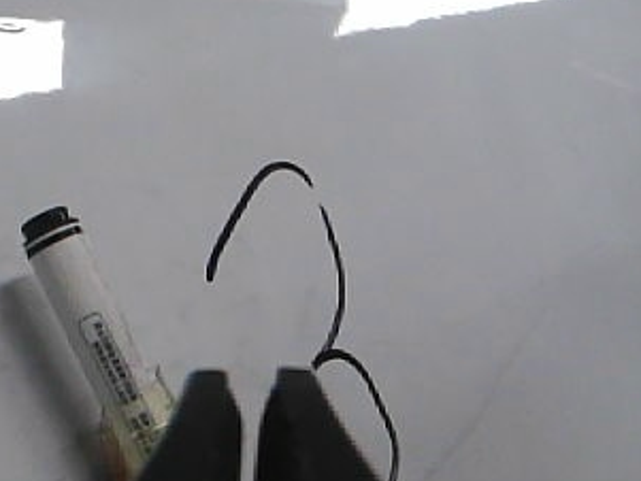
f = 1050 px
**The marker pen @ (x=86, y=316): more than 20 inches from the lens or not?**
No.

**Estimate the distance between the camera and the point at (x=299, y=273). Use inches.**
12.7

**Which object, the point at (x=56, y=273) or the point at (x=299, y=350), has more distance to the camera?**
point at (x=299, y=350)

**Guess how far the point at (x=552, y=373) is from the lens. Use inches.**
14.8

